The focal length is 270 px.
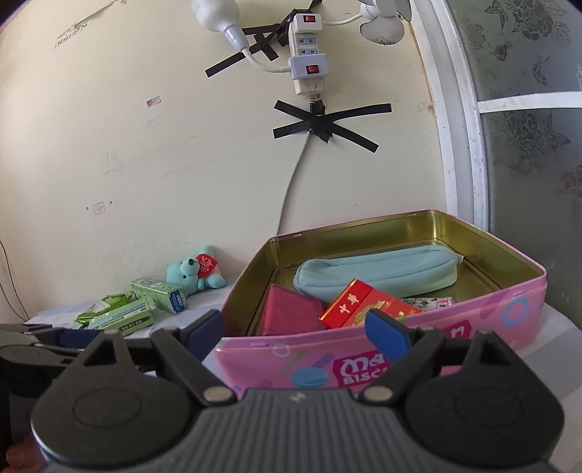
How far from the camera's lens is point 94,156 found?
0.438 metres

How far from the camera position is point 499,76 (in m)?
0.287

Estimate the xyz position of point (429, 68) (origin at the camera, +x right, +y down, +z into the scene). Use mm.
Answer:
(265, -367, 406)

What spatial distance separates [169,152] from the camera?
45.7 cm

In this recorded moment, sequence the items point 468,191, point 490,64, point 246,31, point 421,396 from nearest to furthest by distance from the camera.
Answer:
point 421,396 → point 490,64 → point 246,31 → point 468,191

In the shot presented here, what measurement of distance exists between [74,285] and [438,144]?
3.072 ft

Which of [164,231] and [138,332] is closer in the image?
[138,332]

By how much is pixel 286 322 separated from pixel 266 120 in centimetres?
37.3

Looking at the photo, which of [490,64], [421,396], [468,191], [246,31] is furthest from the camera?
[468,191]

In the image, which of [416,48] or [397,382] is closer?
[397,382]

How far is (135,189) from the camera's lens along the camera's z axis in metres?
0.473

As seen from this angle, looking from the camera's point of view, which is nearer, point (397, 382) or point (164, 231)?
point (397, 382)

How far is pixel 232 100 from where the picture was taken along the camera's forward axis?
43.6 cm

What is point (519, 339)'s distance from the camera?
171 millimetres

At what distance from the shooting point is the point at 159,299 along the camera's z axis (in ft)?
1.396

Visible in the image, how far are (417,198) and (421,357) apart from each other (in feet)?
1.676

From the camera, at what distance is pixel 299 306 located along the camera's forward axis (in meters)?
0.284

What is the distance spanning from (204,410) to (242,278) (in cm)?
26.7

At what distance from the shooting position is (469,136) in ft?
1.389

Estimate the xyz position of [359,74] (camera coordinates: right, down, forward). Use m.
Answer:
(0.118, -0.339, 0.433)

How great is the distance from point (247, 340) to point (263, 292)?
0.192 metres

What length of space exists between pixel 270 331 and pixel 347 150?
1.253ft

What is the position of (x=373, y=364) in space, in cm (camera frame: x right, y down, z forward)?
(5.6, 8.5, 18.4)
